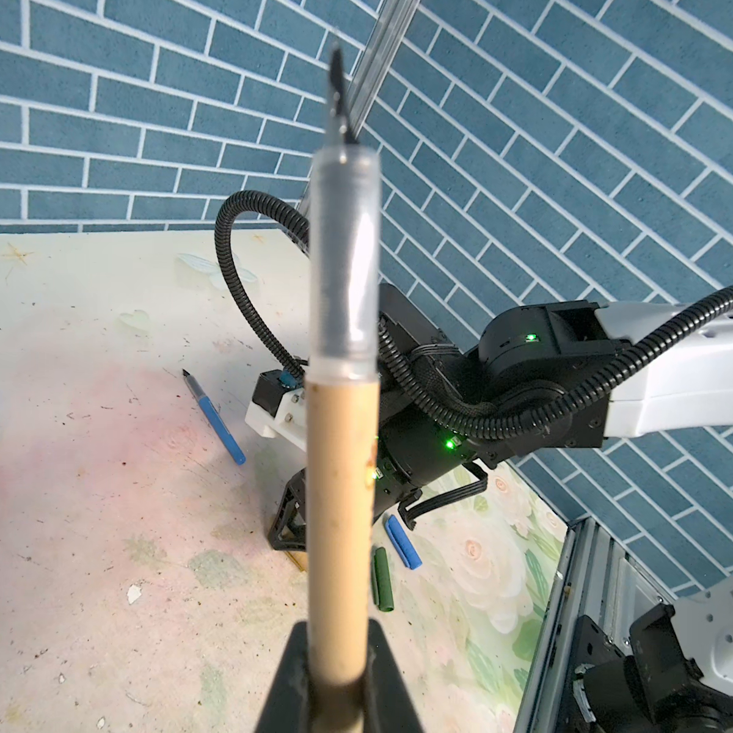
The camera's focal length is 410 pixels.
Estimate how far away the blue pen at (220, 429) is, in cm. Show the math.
Actual size ≈ 12.2 cm
Edges: (184, 369), (242, 464)
Apparent size = √((242 - 184)² + (464 - 369)²) = 111 px
Depth = focal length · actual size / apparent size = 410 · 12.2 / 111 = 45.1 cm
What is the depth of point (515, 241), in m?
0.632
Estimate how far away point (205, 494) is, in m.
0.383
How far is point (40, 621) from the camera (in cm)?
27.2
